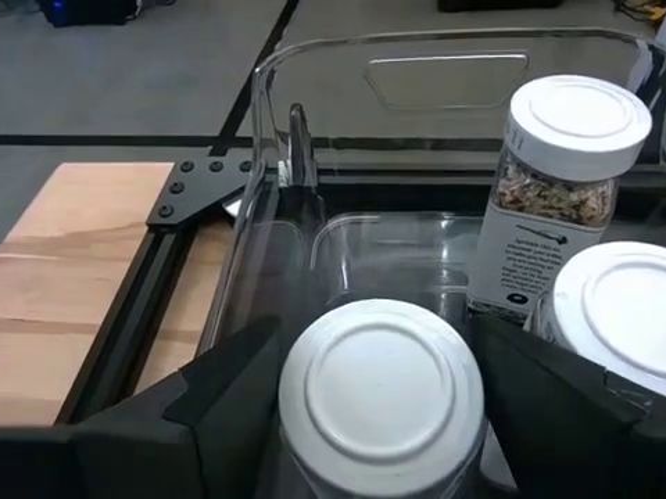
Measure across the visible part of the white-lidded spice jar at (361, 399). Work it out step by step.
True span ≈ 3.9 cm
Endpoints: (278, 399), (483, 399)
Apparent span = 483 - 278 = 205 px
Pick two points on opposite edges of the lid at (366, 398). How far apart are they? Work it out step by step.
True span ≈ 3.9 cm
Endpoints: (279, 398), (483, 398)
Apparent span = 483 - 279 = 204 px
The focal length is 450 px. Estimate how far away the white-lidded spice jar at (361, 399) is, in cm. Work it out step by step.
Depth = focal length * true span / apparent span = 450 * 3.9 / 205 = 8.6 cm
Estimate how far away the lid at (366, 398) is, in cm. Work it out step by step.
Depth = focal length * true span / apparent span = 450 * 3.9 / 204 = 8.6 cm
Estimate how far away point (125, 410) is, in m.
0.061
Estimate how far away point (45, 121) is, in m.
1.976
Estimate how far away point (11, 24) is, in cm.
269.5
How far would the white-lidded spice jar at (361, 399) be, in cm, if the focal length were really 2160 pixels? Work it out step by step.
Depth = focal length * true span / apparent span = 2160 * 3.9 / 205 = 41.1 cm
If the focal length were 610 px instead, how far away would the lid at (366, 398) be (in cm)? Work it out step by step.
Depth = focal length * true span / apparent span = 610 * 3.9 / 204 = 11.7 cm
